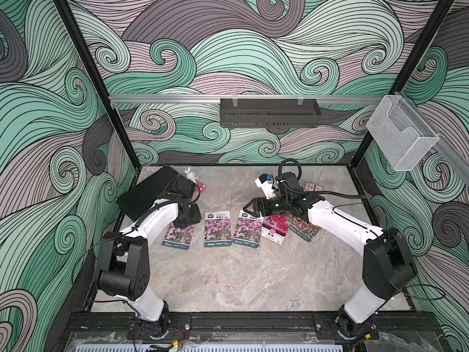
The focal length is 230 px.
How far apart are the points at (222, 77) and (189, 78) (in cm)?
13.3
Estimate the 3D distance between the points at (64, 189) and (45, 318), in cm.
38.5
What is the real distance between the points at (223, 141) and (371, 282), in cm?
87.5
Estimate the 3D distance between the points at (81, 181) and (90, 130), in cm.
20.5
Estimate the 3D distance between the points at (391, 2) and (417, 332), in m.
1.061
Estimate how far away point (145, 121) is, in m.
1.071
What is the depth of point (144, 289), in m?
0.490
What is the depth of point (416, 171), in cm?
85.1
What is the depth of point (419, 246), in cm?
84.4
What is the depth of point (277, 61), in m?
0.868
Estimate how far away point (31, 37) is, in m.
0.631
